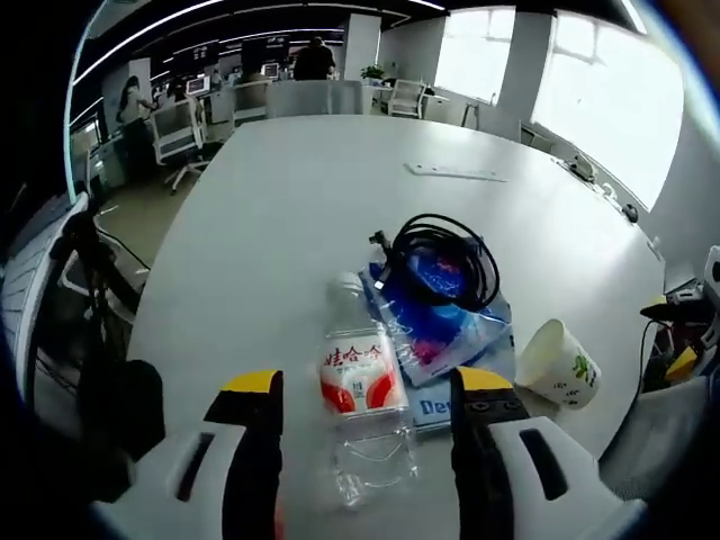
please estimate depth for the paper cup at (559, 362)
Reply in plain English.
Roughly 5.2 in from the viewpoint.
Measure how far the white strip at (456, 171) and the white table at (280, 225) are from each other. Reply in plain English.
Somewhere around 16.3 in.
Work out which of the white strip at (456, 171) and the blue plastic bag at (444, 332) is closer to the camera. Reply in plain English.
The blue plastic bag is the nearer one.
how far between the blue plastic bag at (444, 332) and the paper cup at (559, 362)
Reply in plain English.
Around 4.1 in.
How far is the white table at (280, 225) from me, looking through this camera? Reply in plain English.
About 11.6 in from the camera.
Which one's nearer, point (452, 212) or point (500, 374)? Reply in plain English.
Closer: point (500, 374)
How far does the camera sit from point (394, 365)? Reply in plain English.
It's 5.4 in away.
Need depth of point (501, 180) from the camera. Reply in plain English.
Its depth is about 20.2 in.
